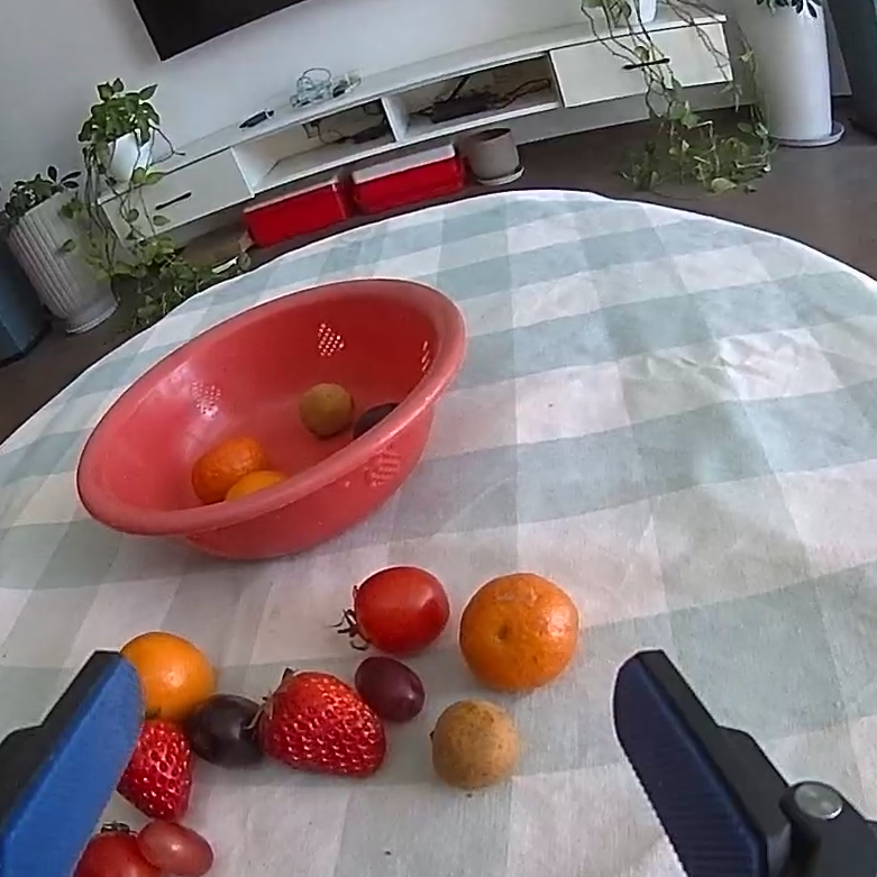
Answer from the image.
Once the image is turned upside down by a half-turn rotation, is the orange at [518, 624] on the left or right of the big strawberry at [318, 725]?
left

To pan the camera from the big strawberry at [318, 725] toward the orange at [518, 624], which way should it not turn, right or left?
left

